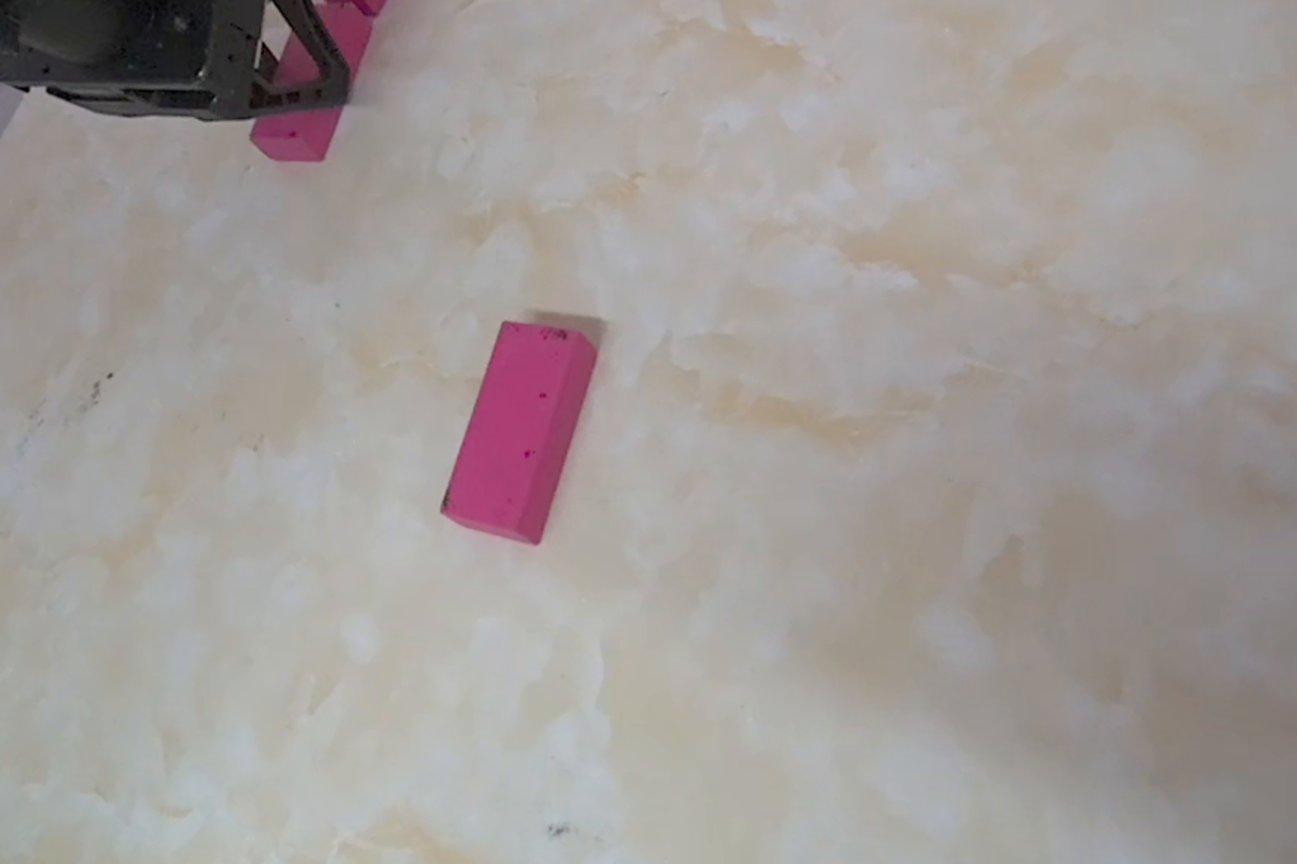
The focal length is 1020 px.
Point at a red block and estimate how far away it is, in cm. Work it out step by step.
Position in the image: (508, 463)
Edges: (488, 531), (552, 327)
Span in the image = √((552 - 488)² + (531 - 327)²) = 214 px
True span ≈ 6.1 cm
Distance from the camera = focal length × true span / span in the image = 1020 × 6.1 / 214 = 29.1 cm
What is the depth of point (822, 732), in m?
0.250
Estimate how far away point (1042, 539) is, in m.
0.243
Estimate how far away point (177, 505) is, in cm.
37.5
